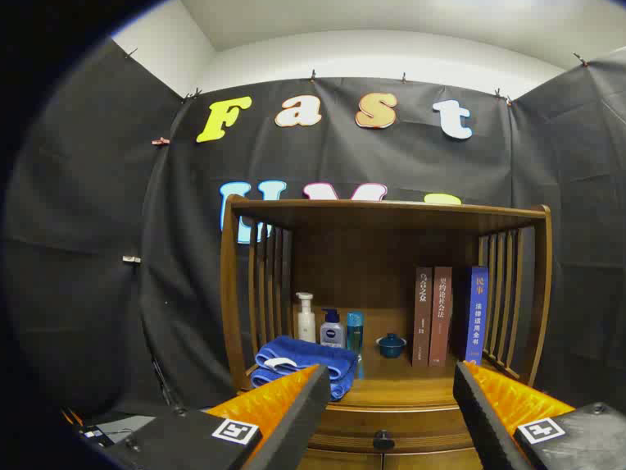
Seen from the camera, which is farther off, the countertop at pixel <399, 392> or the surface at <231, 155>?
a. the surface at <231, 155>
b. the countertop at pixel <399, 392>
a
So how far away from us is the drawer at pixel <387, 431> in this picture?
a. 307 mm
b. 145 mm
a
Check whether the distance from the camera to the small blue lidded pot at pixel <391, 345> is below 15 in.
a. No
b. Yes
a
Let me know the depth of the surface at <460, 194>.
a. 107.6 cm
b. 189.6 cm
a
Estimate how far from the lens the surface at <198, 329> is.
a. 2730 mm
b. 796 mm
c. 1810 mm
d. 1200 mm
d
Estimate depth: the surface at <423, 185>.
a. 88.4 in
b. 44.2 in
b
